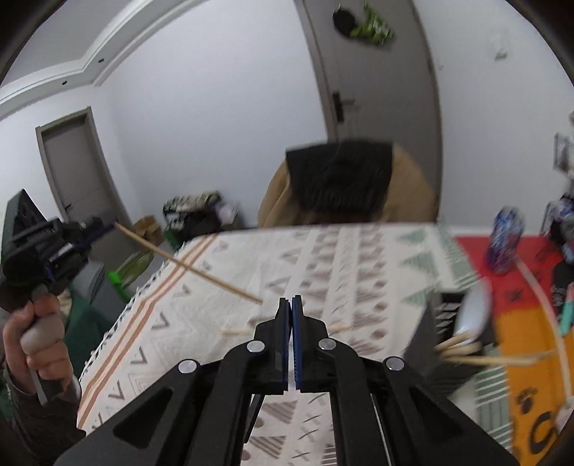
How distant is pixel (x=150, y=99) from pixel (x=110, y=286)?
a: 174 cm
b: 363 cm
a
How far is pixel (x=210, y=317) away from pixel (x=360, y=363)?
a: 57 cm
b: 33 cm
b
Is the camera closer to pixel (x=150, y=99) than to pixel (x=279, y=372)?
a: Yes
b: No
b
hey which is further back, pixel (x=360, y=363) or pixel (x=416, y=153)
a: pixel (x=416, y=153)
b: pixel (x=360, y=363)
a
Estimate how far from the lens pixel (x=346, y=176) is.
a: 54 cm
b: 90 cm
a
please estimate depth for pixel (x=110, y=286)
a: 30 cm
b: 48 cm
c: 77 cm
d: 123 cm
d
